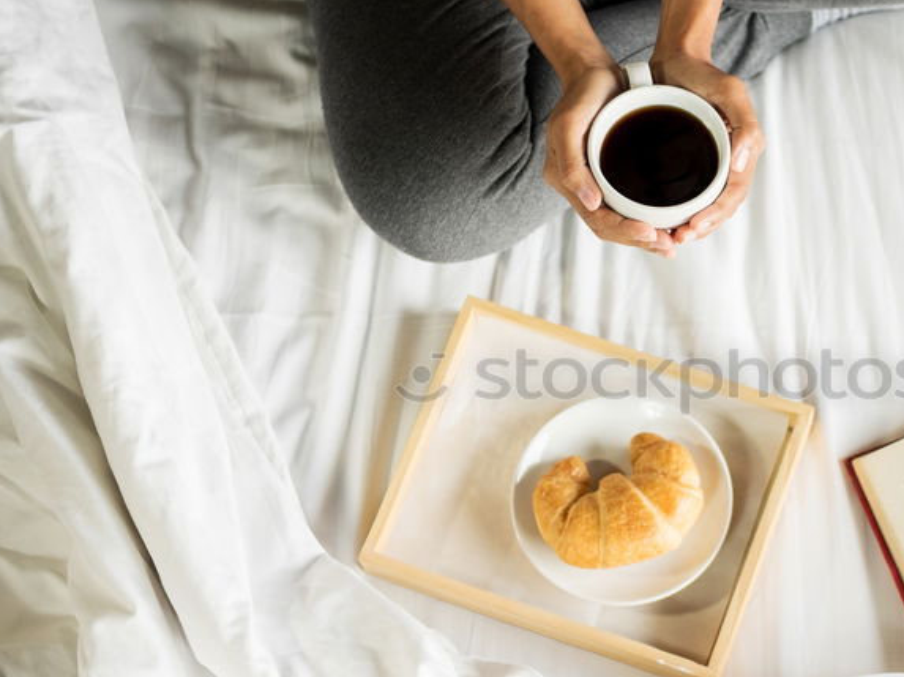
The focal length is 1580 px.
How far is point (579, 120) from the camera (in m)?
0.990
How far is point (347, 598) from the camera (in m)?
1.092
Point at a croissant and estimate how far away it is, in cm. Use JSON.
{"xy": [619, 505], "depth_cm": 113.2}
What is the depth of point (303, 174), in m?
1.274
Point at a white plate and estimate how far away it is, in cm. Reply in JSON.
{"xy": [612, 450], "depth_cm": 120.6}
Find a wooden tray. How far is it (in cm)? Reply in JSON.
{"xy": [486, 448], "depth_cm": 122.2}
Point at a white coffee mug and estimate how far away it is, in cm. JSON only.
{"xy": [646, 101], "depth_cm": 97.7}
